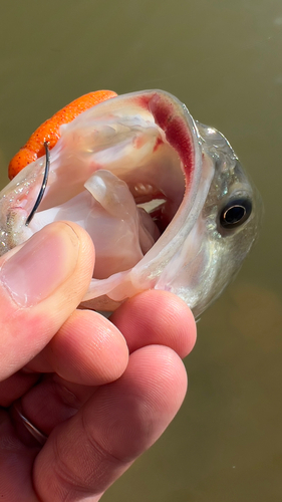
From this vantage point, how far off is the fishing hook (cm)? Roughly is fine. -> 11 cm
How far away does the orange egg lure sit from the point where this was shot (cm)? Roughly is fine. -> 13 cm
